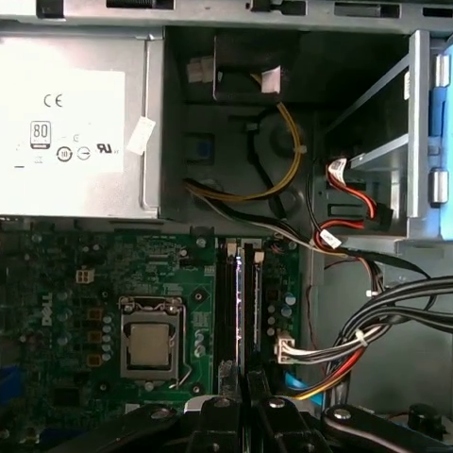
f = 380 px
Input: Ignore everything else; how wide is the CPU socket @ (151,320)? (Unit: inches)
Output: 1.9 inches
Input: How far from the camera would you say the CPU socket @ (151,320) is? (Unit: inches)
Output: 11.6 inches
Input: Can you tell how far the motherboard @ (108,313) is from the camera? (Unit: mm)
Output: 297 millimeters
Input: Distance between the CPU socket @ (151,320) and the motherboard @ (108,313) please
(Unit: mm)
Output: 36 millimeters
